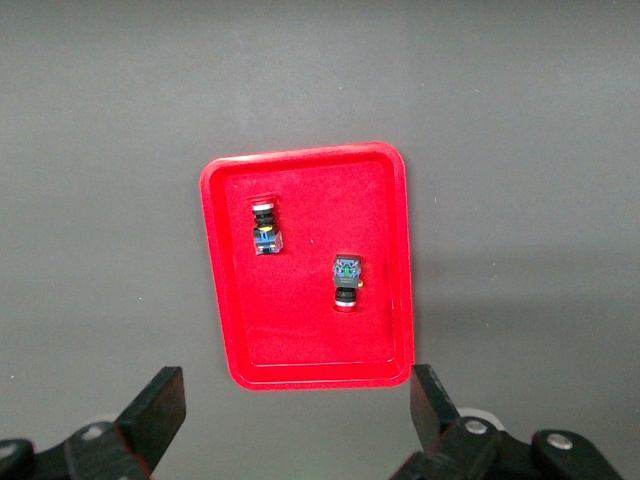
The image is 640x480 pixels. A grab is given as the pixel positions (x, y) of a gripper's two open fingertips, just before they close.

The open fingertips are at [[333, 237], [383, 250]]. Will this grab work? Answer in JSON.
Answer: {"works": false, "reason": "misses"}

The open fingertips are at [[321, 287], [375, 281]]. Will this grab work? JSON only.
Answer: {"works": true}

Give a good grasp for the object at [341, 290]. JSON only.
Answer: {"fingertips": [[328, 285], [369, 284]]}

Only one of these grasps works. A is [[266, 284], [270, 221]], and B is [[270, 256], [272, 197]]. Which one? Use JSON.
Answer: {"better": "B", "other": "finger_hits_object"}

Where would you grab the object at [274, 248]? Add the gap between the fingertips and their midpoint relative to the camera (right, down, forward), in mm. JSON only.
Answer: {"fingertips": [[250, 227], [288, 226]], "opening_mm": 53, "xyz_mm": [-72, -23, 524]}

